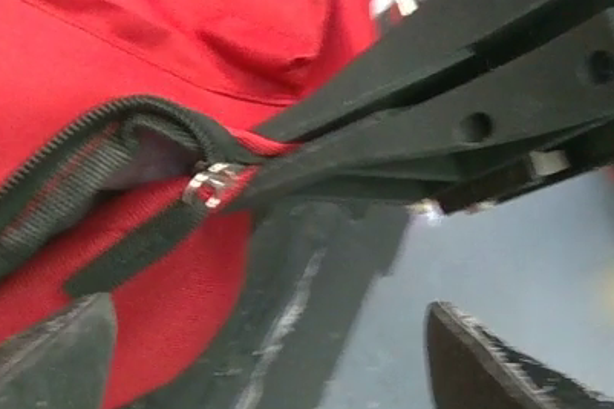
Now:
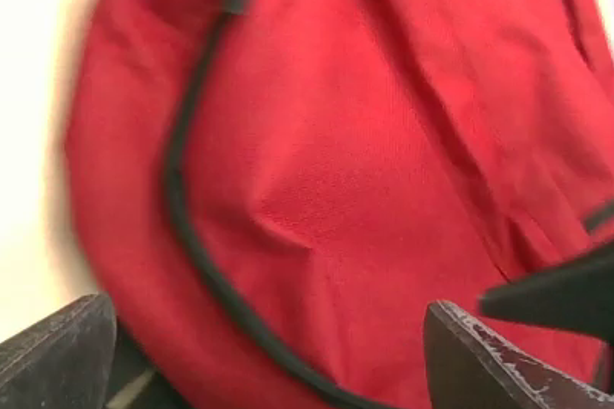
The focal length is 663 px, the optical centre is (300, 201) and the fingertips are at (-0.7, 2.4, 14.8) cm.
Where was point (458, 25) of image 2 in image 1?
out of view
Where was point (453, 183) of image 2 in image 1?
[86, 30]
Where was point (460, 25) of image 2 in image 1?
out of view
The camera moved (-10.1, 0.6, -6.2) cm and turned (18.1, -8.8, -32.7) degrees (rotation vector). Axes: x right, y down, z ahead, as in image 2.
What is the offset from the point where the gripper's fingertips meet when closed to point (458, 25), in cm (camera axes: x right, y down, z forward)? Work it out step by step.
Same point in image 1: out of view, so can't triangulate
Depth by eye ≈ 35.3 cm
Right of the camera = (x − centre x) × depth / focal length = (458 − 300) × 35.3 / 663 = 8.4 cm
Down from the camera = (y − centre y) × depth / focal length = (25 − 201) × 35.3 / 663 = -9.4 cm
Offset = (right, down, depth) − fingertips = (8.4, -9.4, 35.3) − (-0.7, 2.4, 14.8) = (9.1, -11.8, 20.5) cm
Would the fingertips close on that exact spot? no
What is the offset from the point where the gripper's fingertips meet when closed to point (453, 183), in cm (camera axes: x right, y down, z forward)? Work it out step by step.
Same point in image 1: (86, 30)
Lens distortion: small
Without the rotation = (86, 30) rotated by (-18.1, 8.8, 32.7) degrees = (257, 181)
Disparity in x = 257 − 453 = -196 px
Pixels from centre = 257 − 300 = -43 px
Depth = (focal length × move right − pixels from centre × move ahead) / disparity = (663 × (-10.1) − (-43) × (-6.2)) / (-196) = (-6696.3 − 266.6) / (-196) = -6962.9 / (-196) = 35.5 cm
Right of the camera = (x − centre x) × depth / focal length = (453 − 300) × 35.5 / 663 = 8.2 cm
Down from the camera = (y − centre y) × depth / focal length = (183 − 201) × 35.5 / 663 = -1.0 cm
Offset = (right, down, depth) − fingertips = (8.2, -1.0, 35.5) − (-0.7, 2.4, 14.8) = (8.9, -3.4, 20.7) cm
Would the fingertips close on that exact spot? no
